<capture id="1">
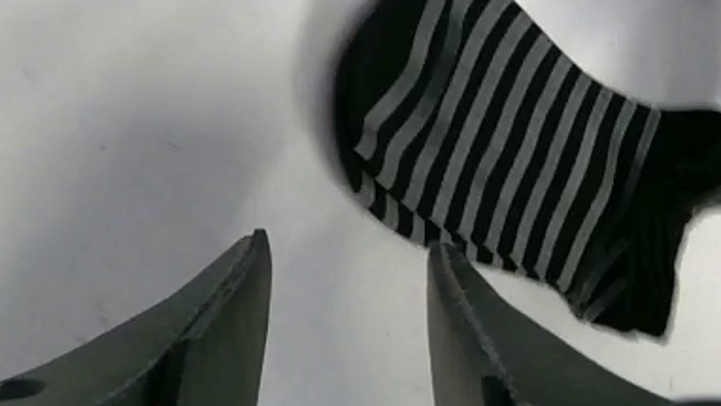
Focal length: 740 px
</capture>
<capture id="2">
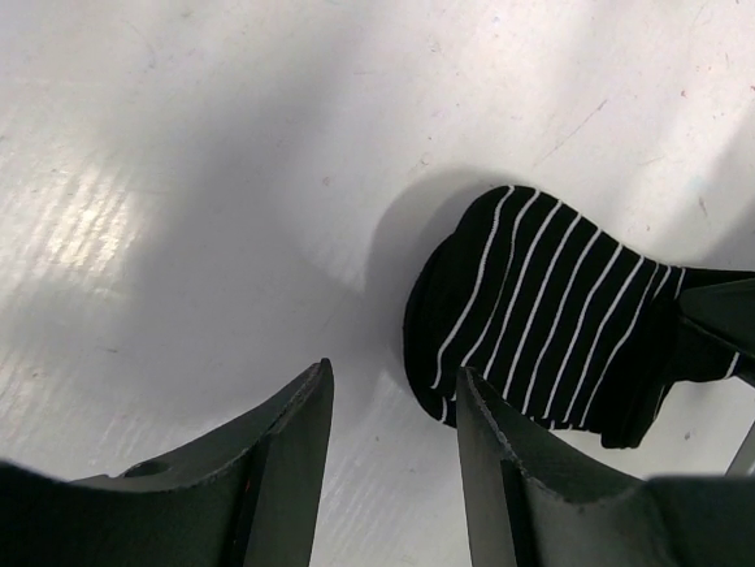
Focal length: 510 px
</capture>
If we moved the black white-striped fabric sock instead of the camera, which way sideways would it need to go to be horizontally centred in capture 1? Left.
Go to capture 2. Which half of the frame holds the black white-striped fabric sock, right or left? Right.
